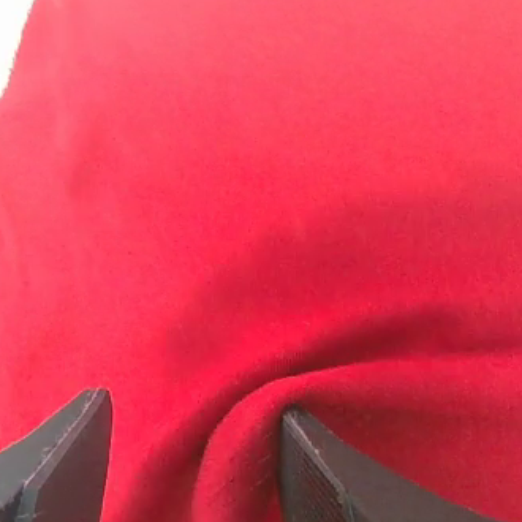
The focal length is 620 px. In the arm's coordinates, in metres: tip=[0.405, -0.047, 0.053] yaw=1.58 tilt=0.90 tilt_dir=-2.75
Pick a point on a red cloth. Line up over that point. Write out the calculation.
Red cloth: at (388, 192)
Going straight down, the gripper lands at: (191, 406)
Offset right in the picture: about 0.044 m
Offset up in the picture: about 0.050 m
Picture right, in the arm's axes = (cos(yaw), sin(yaw)) = (cos(1.58), sin(1.58)) = (-0.009, 1.000)
Picture up, in the arm's axes = (-sin(yaw), cos(yaw)) = (-1.000, -0.009)
Move = offset right * picture right + offset up * picture up = 0.044 * (-0.009, 1.000) + 0.050 * (-1.000, -0.009) = (-0.050, 0.044) m
Target = tip + move = (0.405, -0.047) + (-0.050, 0.044) = (0.355, -0.003) m
Length of the move = sqrt((-0.050)^2 + 0.044^2) = 0.067 m
Already lined up (within 0.02 m)? 0.067 >= 0.02, so no
